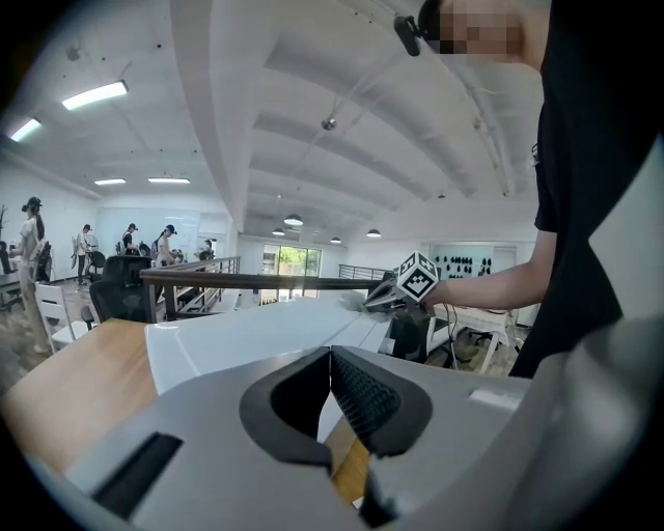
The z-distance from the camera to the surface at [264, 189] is 473.3 cm.
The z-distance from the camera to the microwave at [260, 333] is 25.3 cm.
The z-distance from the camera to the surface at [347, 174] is 403.7 cm.
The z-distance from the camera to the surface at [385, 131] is 235.8 cm.
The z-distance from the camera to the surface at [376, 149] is 296.2 cm.
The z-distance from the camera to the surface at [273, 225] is 591.8 cm.
